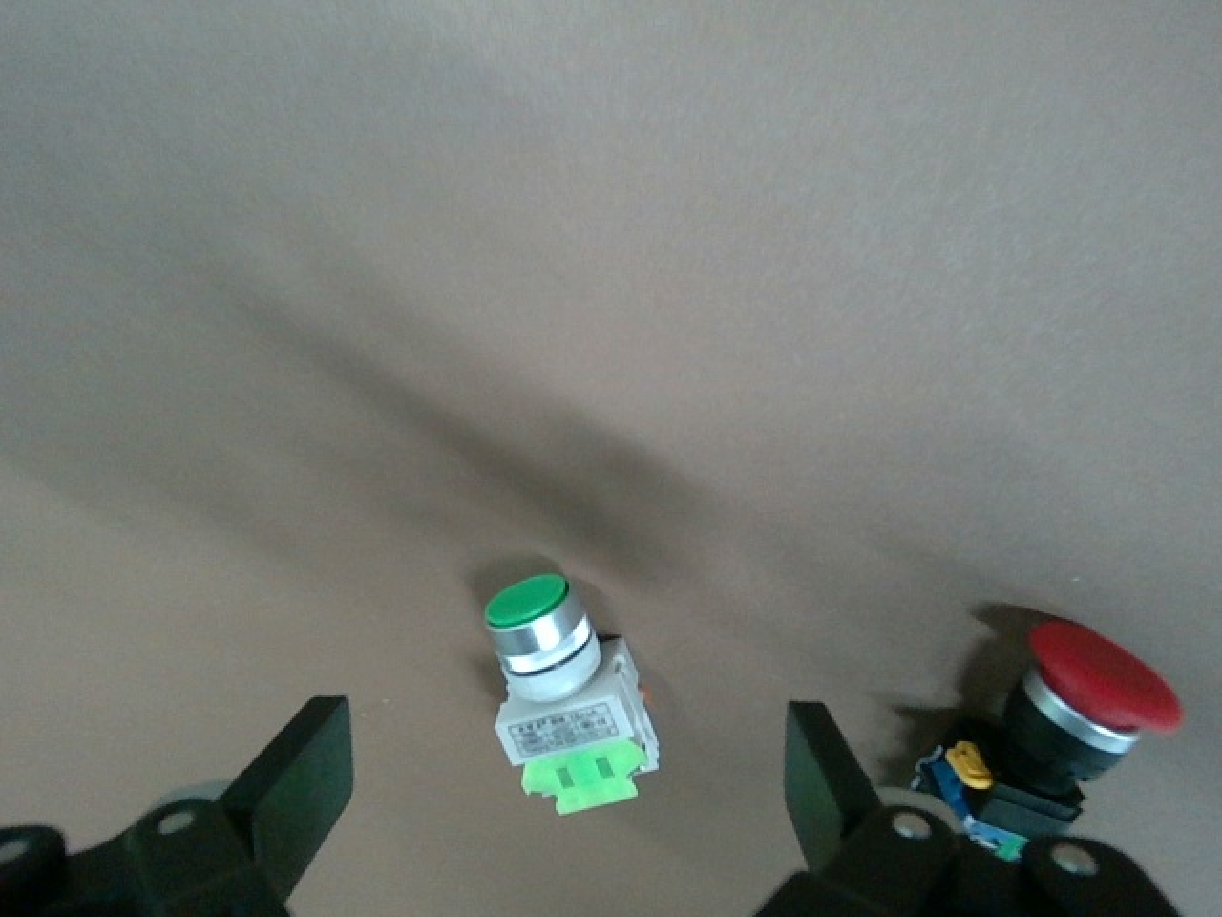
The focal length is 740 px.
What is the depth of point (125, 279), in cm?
19.6
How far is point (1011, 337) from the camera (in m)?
0.186
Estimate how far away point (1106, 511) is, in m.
0.199
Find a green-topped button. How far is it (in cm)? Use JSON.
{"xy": [527, 600], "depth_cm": 19.9}
